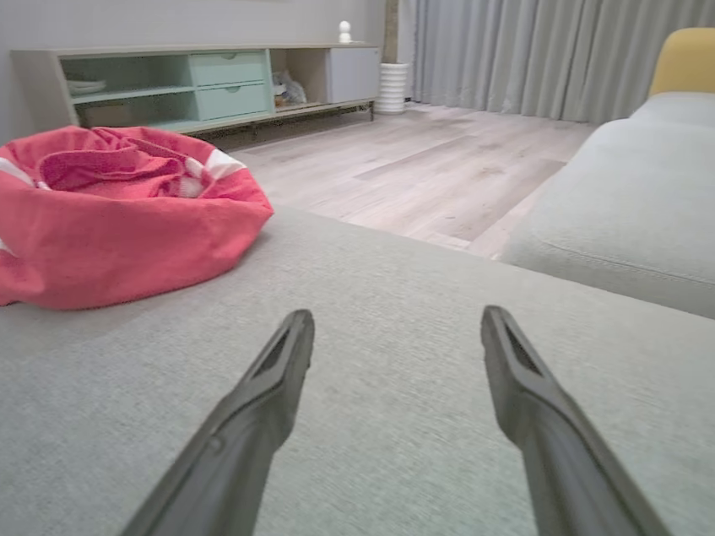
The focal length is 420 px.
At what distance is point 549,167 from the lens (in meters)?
2.03

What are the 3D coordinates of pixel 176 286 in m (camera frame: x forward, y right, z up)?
(0.338, -0.141, -0.015)

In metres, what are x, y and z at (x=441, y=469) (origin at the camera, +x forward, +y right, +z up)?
(0.185, 0.039, -0.093)

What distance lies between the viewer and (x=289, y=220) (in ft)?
1.62

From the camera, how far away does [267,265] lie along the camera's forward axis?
0.37m

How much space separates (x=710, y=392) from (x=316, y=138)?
252.6 cm

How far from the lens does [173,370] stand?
25.7 centimetres

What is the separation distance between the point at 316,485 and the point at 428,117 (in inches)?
131.50

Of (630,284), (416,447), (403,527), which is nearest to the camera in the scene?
(403,527)

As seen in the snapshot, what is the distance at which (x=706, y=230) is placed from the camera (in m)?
0.48

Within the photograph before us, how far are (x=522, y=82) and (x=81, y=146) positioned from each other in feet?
11.87

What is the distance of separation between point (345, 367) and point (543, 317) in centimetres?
15.2

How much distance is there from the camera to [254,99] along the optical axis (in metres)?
2.25

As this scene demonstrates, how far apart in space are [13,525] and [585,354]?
310 mm

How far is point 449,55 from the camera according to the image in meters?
3.61

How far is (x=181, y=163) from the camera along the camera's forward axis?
43.9cm

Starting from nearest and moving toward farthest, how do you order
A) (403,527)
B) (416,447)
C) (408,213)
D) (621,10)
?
(403,527) < (416,447) < (408,213) < (621,10)

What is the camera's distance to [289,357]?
0.09 meters

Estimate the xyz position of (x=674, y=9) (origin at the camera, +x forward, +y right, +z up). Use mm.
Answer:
(2594, 2091, 1720)

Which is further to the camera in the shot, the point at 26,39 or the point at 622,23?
the point at 622,23

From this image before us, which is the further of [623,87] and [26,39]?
[623,87]

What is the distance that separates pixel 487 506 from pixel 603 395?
100 mm

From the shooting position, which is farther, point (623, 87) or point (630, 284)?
point (623, 87)
